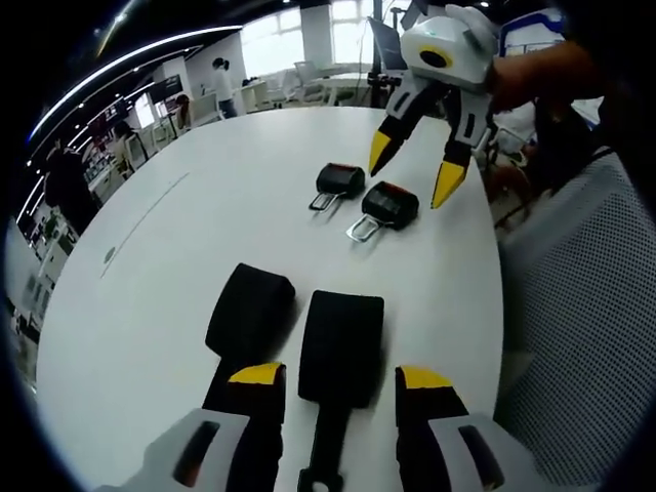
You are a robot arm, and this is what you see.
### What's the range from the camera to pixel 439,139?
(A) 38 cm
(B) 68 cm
A

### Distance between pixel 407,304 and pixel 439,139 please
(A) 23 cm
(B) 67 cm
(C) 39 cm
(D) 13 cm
C

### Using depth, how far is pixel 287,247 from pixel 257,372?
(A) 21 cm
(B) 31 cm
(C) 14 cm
C

